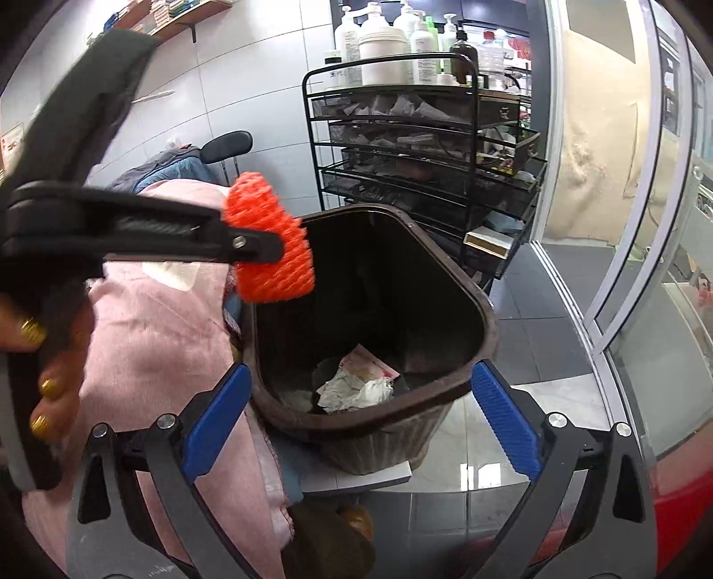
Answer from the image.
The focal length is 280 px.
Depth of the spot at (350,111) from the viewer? Around 56.1 centimeters.
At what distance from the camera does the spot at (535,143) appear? Around 48.4 centimeters.
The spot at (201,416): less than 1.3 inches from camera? Nope.
